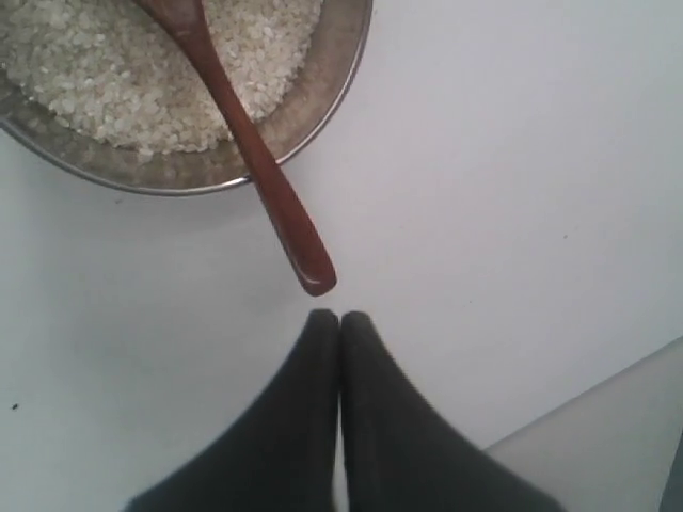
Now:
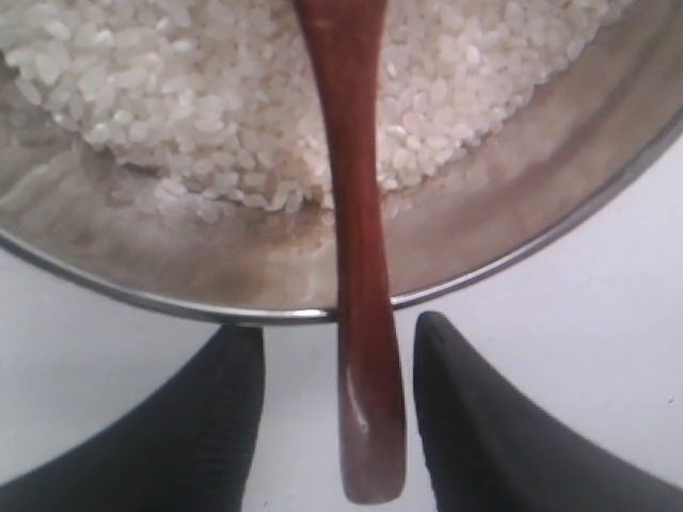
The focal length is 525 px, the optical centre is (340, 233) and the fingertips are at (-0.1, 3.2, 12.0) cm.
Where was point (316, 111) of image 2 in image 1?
[202, 86]
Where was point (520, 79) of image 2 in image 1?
[298, 34]
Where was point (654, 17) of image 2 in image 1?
out of view
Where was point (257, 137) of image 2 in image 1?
[178, 109]
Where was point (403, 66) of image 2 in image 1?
[237, 50]
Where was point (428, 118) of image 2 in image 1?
[262, 71]
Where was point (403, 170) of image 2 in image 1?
[263, 104]
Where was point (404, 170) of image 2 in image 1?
[264, 103]
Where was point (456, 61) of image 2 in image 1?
[261, 37]
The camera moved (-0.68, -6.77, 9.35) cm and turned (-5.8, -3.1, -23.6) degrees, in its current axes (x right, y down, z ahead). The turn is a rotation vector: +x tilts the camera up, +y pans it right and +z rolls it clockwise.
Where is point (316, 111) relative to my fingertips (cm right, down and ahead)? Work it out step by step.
Same point in image 1: (202, 86)
Lens distortion: small
Corrected for the turn = (202, 86) rotated by (5.8, 3.1, 23.6) degrees = (310, -9)
Disparity in y = -9 − 111 = -120 px
Pixels from centre = -9 − 233 = -242 px
Depth = (focal length × move down − pixels from centre × move ahead) / disparity = (525 × (-6.77) − (-242) × 9.35) / (-120) = (-3554.25 − (-2262.7)) / (-120) = -1291.55 / (-120) = 10.8 cm
Right of the camera = (x − centre x) × depth / focal length = (316 − 340) × 10.8 / 525 = -0.5 cm
Down from the camera = (y − centre y) × depth / focal length = (111 − 233) × 10.8 / 525 = -2.5 cm
From the fingertips = (right, down, depth) − fingertips = (-0.5, -2.5, 10.8) − (-0.1, 3.2, 12.0) = (-0.4, -5.7, -1.2) cm
Between the fingers? no
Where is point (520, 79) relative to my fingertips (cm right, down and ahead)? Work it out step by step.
Same point in image 1: (298, 34)
Lens distortion: small
Corrected for the turn = (298, 34) rotated by (5.8, 3.1, 23.6) degrees = (423, -23)
Disparity in y = -23 − 79 = -102 px
Pixels from centre = -23 − 233 = -256 px
Depth = (focal length × move down − pixels from centre × move ahead) / disparity = (525 × (-6.77) − (-256) × 9.35) / (-102) = (-3554.25 − (-2393.6)) / (-102) = -1160.65 / (-102) = 11.4 cm
Right of the camera = (x − centre x) × depth / focal length = (520 − 340) × 11.4 / 525 = 3.9 cm
Down from the camera = (y − centre y) × depth / focal length = (79 − 233) × 11.4 / 525 = -3.3 cm
From the fingertips = (right, down, depth) − fingertips = (3.9, -3.3, 11.4) − (-0.1, 3.2, 12.0) = (4.0, -6.5, -0.6) cm
Between the fingers? no
